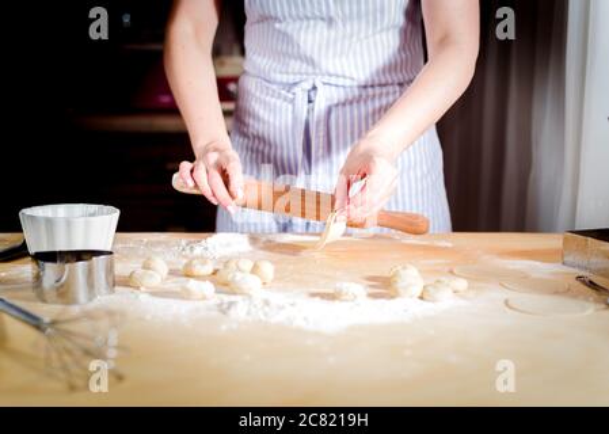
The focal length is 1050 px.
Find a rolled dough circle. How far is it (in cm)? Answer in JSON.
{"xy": [549, 305], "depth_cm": 144.3}
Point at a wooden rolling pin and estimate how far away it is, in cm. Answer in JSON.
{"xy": [309, 204], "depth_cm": 168.3}
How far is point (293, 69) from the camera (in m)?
2.050
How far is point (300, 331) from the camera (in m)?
1.330
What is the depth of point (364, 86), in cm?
205.4
